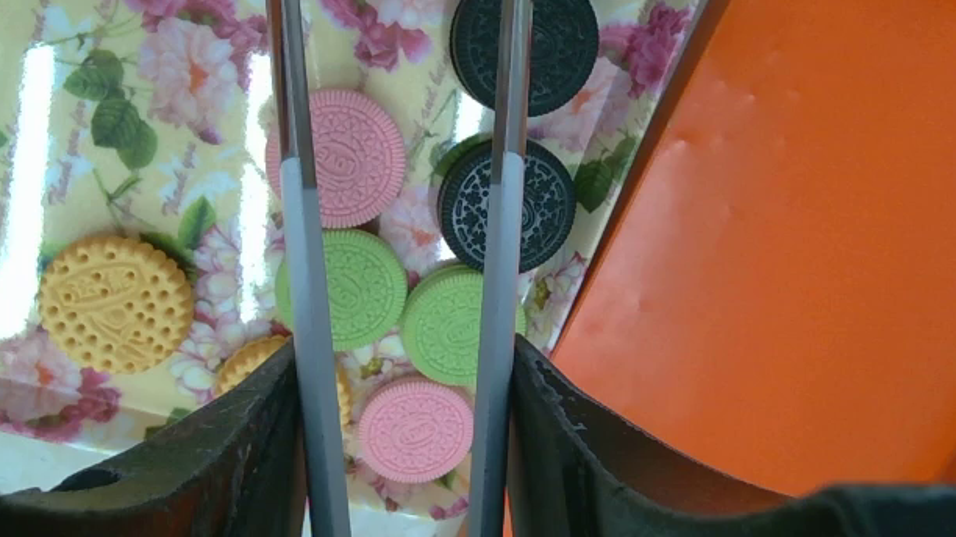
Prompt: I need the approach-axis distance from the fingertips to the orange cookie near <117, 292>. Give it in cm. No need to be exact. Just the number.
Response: 5

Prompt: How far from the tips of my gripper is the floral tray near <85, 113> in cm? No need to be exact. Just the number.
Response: 14

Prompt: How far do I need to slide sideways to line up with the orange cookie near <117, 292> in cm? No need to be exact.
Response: left: 10

